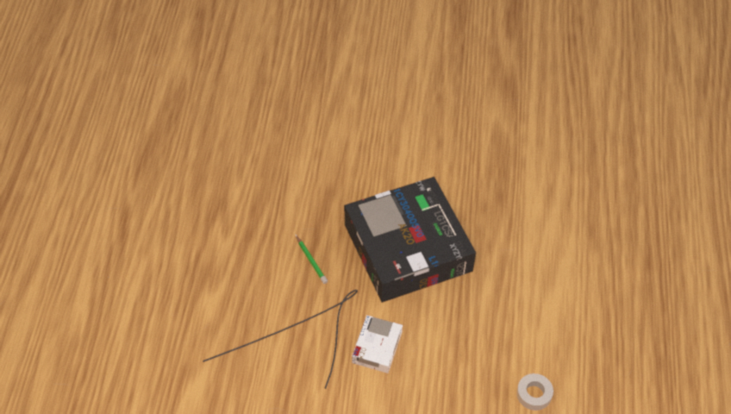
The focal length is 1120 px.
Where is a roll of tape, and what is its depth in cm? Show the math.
Position in the image: (531, 400)
Endpoints: (518, 386), (551, 397)
Span in pixels = √((551 − 518)² + (397 − 386)²) = 35 px
Physical span ≈ 6.0 cm
Depth = focal length × physical span / span in pixels = 1120 × 6.0 / 35 = 192.0 cm
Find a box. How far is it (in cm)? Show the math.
Position in the image: (377, 344)
Endpoints: (369, 367), (385, 320)
Span in pixels = √((385 − 369)² + (367 − 320)²) = 50 px
Physical span ≈ 9.2 cm
Depth = focal length × physical span / span in pixels = 1120 × 9.2 / 50 = 206.1 cm
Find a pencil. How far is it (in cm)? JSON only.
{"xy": [312, 260], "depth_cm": 209.5}
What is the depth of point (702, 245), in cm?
213.9
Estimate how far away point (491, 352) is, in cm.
199.7
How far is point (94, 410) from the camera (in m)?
1.921
